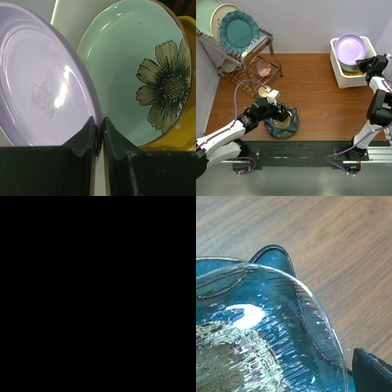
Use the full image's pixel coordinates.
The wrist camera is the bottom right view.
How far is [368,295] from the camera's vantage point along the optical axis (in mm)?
317

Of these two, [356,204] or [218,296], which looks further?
[356,204]

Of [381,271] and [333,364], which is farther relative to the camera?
[381,271]

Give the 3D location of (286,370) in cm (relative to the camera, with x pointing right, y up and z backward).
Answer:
(-0.6, -5.6, -22.2)

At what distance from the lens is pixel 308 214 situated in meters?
0.30

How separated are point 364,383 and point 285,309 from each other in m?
0.10

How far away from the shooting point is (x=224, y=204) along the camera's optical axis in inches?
10.59

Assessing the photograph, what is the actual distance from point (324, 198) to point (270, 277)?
149mm

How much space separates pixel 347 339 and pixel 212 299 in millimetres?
151

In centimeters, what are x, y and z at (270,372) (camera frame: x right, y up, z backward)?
(-1.8, -5.7, -22.0)

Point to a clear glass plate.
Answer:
(238, 374)

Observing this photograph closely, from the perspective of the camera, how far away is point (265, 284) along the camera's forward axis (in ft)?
0.68

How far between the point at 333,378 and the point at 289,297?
0.07 metres

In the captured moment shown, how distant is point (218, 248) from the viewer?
10.20 inches

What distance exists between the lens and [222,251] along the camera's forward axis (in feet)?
0.85

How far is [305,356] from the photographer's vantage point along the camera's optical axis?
0.22 meters

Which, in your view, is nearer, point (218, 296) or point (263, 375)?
point (218, 296)

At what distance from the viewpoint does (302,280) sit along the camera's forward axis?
0.29 meters
